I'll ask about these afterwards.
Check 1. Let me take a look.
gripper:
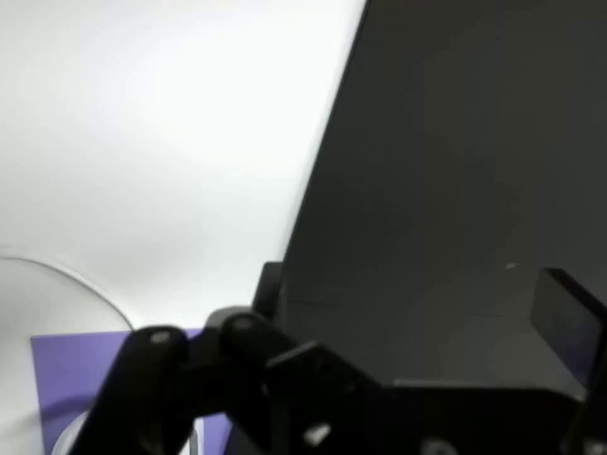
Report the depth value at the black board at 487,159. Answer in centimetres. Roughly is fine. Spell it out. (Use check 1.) fifty-four centimetres
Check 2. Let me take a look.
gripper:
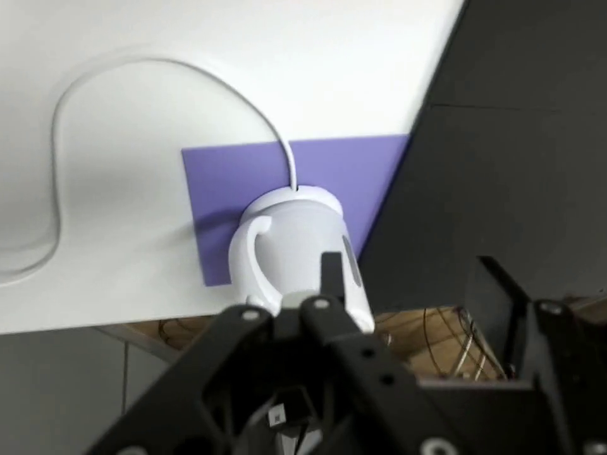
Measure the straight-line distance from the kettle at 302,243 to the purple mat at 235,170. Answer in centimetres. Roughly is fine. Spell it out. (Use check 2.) eleven centimetres
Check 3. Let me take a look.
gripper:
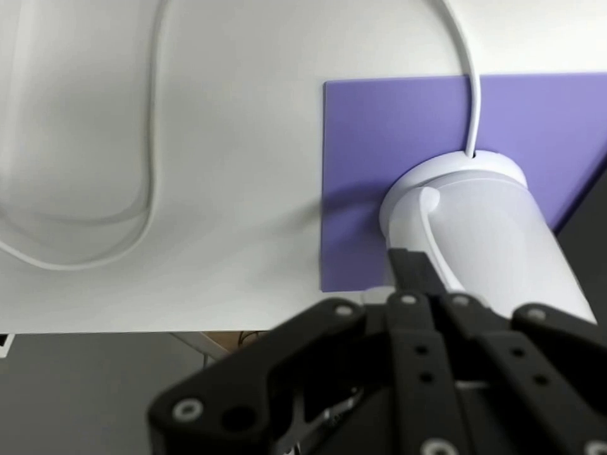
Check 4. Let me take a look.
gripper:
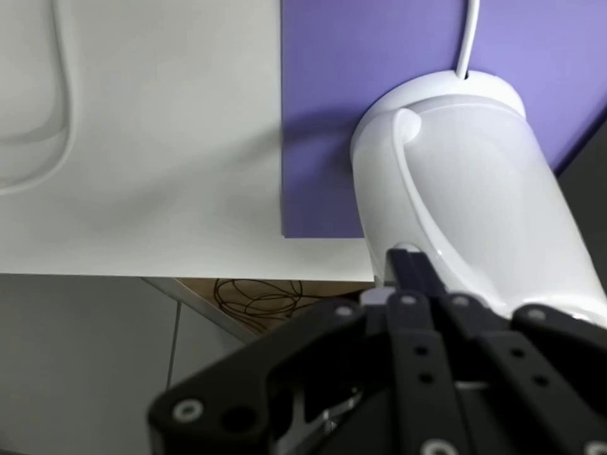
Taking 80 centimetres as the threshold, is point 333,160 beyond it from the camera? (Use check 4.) no
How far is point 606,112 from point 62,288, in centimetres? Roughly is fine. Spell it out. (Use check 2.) seventy-two centimetres
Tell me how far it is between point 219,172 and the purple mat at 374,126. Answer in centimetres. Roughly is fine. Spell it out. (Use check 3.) thirteen centimetres
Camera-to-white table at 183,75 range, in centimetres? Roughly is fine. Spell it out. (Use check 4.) thirty-one centimetres
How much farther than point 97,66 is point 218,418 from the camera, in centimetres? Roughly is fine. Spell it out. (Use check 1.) twenty-five centimetres
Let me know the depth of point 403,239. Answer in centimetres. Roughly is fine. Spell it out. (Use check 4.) twenty-three centimetres
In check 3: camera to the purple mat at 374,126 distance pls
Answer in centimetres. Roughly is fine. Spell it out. thirty-six centimetres
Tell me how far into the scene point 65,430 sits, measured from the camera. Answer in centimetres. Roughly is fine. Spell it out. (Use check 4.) one hundred twenty-one centimetres
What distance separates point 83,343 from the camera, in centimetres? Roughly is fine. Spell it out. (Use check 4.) one hundred thirty-five centimetres
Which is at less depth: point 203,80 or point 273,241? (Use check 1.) point 203,80
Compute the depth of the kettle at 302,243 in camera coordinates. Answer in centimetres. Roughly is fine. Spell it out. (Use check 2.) fifty centimetres
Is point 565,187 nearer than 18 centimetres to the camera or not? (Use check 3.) no
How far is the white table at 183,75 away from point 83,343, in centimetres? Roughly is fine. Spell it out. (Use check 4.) one hundred twenty-five centimetres
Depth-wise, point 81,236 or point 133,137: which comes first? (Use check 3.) point 133,137
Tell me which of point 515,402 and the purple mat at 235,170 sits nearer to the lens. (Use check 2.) point 515,402
